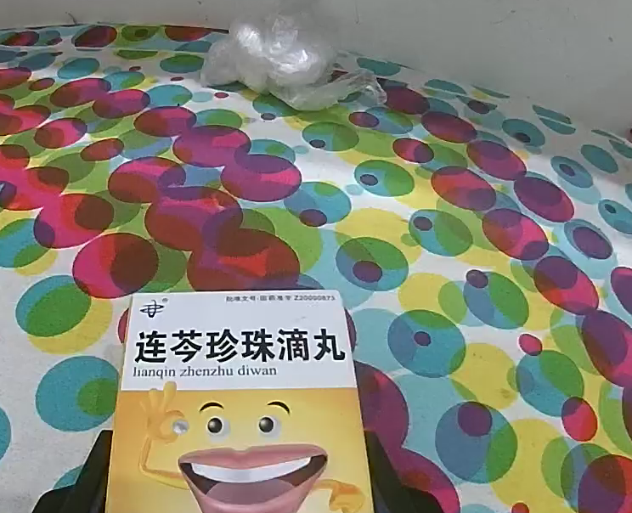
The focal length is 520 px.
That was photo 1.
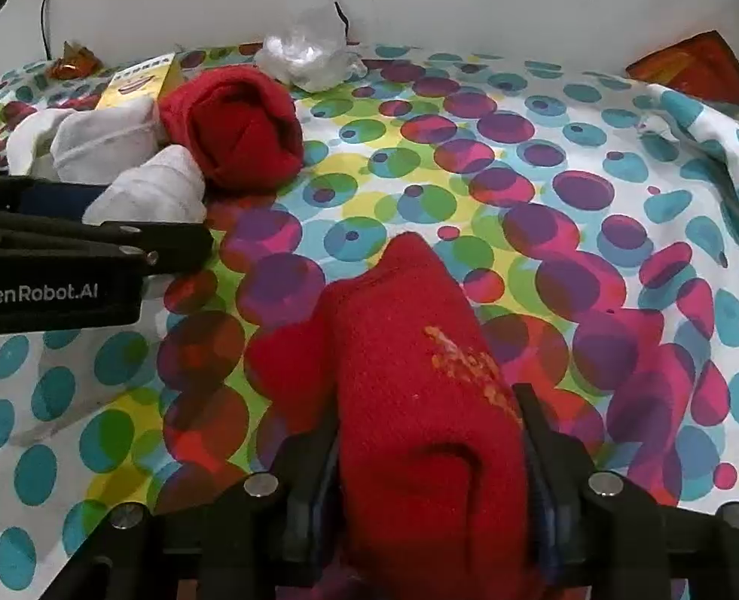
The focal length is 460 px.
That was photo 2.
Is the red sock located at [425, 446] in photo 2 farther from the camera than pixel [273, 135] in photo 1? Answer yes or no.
no
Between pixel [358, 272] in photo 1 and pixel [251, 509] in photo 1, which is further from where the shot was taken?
pixel [358, 272] in photo 1
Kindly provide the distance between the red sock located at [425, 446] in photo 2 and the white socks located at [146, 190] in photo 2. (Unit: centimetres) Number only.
15.6
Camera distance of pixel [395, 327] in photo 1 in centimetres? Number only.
15.8
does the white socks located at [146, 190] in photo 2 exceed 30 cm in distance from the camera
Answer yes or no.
no
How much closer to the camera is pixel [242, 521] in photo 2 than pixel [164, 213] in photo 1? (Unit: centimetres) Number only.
11.2
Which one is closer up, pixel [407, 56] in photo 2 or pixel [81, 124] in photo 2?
pixel [81, 124] in photo 2
